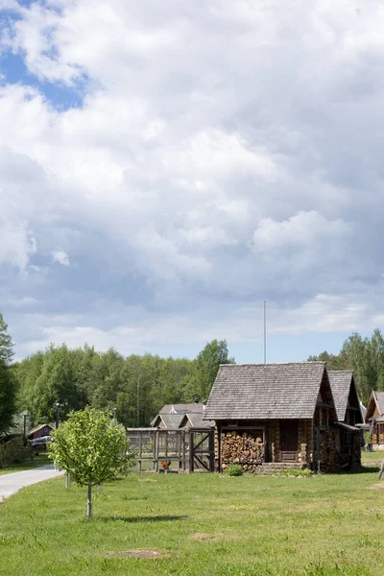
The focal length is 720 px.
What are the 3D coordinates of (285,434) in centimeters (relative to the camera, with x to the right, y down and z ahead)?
(549, 859, 4234)

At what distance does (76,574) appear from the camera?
13320 millimetres

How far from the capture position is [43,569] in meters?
13.9

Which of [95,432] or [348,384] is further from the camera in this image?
[348,384]

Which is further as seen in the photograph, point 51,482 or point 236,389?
point 236,389

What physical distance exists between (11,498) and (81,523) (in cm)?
929

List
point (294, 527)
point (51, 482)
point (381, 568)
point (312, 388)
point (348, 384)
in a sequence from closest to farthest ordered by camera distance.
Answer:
point (381, 568)
point (294, 527)
point (51, 482)
point (312, 388)
point (348, 384)

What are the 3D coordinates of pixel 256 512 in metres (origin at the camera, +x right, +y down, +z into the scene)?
(1.97, 6.83, 21.98)

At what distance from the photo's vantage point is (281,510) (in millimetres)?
22562

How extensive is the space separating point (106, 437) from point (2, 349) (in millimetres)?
47510

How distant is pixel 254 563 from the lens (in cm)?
1392

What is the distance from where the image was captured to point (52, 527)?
19172mm

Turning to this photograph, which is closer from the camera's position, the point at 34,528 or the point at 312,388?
the point at 34,528

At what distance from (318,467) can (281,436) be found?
270 centimetres

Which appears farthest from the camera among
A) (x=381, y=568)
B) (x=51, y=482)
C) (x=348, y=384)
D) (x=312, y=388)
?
(x=348, y=384)

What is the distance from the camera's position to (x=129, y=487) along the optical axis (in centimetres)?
3288

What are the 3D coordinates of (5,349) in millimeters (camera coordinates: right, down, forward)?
(-17237, 5716, 66625)

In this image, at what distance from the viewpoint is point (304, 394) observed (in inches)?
1651

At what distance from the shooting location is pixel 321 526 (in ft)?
61.6

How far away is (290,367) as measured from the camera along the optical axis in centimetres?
4422

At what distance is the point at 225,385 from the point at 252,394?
2.14 metres

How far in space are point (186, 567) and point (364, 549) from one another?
4.06 meters

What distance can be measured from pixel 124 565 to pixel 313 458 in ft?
95.8
